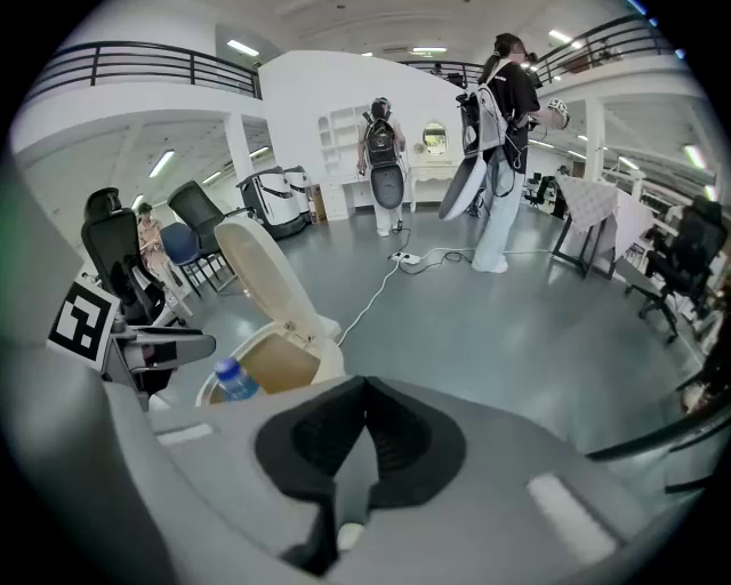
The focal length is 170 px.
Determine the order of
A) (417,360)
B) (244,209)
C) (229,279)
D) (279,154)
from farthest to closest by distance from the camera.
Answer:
1. (279,154)
2. (229,279)
3. (244,209)
4. (417,360)

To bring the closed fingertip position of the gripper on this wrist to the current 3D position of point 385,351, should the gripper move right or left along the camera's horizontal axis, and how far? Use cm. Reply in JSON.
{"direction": "right", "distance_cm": 9.3}

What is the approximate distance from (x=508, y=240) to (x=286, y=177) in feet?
10.420

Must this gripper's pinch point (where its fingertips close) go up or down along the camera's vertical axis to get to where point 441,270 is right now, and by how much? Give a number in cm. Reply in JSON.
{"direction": "up", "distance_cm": 19.7}

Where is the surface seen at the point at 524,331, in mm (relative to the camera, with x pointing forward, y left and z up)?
(666, -791, -209)

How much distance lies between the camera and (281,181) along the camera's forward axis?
217.7 cm

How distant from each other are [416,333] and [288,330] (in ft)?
2.009

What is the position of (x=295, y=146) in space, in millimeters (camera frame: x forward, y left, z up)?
(2610, 1358, 2750)

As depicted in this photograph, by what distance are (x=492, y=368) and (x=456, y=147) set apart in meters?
3.495

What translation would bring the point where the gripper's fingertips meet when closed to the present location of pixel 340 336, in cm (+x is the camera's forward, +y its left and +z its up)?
(73.0, 11.8, -17.9)

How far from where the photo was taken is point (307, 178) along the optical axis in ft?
9.543

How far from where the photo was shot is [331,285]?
1237 millimetres

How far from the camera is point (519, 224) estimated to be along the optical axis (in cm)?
193.9

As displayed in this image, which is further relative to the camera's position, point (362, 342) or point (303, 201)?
point (303, 201)

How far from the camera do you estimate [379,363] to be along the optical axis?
0.692 metres

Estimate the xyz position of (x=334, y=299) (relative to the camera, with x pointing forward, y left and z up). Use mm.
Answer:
(1094, 205, -64)

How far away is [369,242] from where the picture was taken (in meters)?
1.808

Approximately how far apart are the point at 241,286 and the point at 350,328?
4.219 feet

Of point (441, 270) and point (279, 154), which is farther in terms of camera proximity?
point (279, 154)

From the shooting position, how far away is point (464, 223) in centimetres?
205.2

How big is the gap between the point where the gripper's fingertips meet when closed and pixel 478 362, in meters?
0.734

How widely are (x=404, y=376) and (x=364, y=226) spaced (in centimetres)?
212.3

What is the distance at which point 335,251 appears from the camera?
1.730 meters

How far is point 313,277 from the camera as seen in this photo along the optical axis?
137.2cm

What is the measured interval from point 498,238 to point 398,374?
1067 millimetres

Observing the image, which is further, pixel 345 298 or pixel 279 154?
pixel 279 154

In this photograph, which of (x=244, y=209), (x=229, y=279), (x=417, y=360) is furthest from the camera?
(x=229, y=279)
